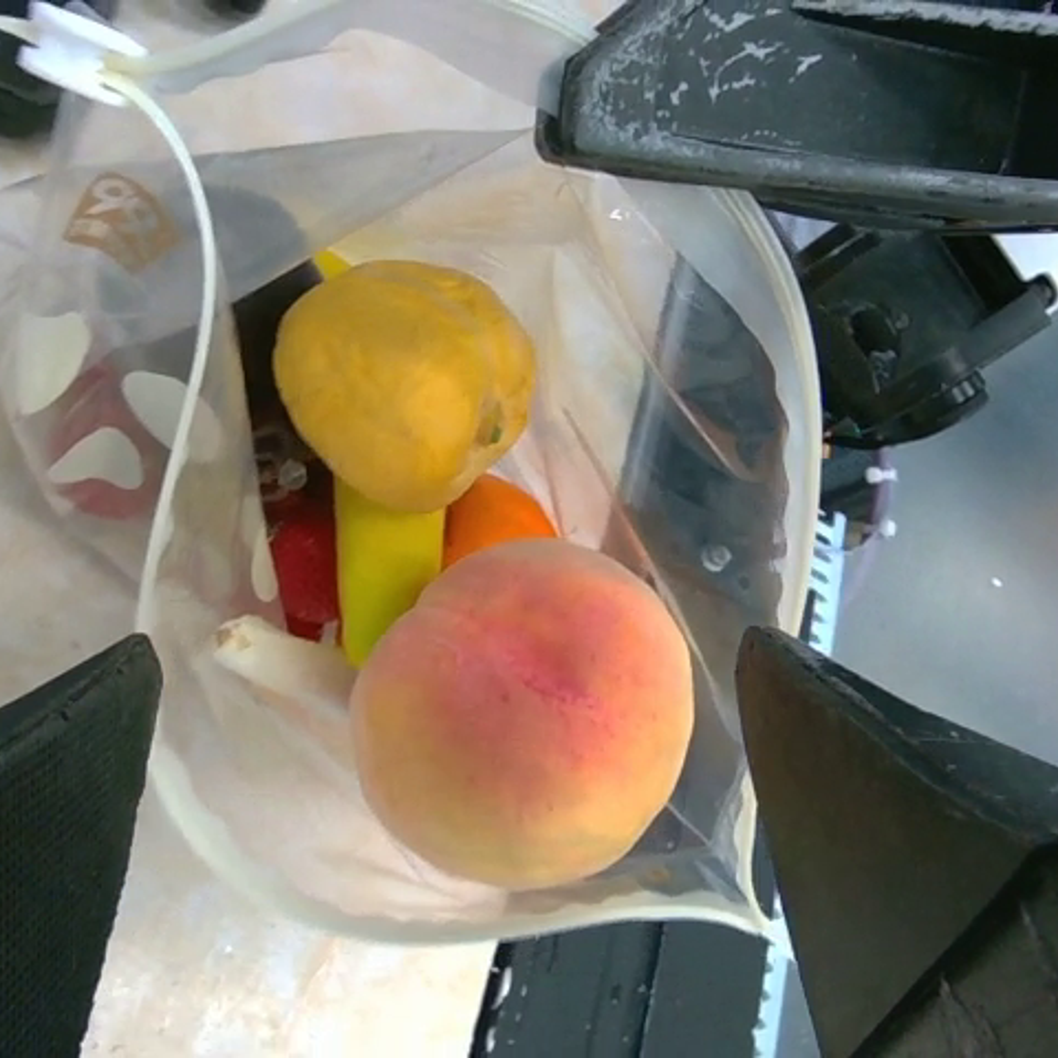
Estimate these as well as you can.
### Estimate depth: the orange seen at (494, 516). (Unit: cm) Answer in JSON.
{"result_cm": 27.0}

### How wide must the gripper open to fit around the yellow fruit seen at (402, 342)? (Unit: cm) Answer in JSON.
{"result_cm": 5.7}

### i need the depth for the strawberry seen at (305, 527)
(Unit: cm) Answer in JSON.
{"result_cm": 27.4}

